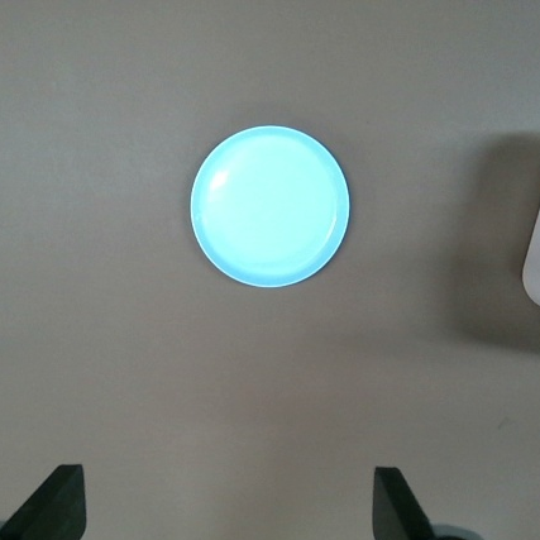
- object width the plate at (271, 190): 184 millimetres
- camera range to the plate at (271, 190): 579 millimetres
